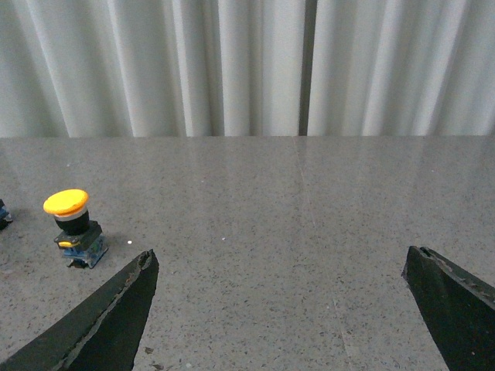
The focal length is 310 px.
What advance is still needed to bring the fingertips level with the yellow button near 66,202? 17cm
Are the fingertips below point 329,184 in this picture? yes
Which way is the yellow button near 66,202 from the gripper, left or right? left
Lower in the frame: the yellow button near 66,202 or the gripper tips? the gripper tips
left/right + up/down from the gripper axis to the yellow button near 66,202 18cm left, 9cm down
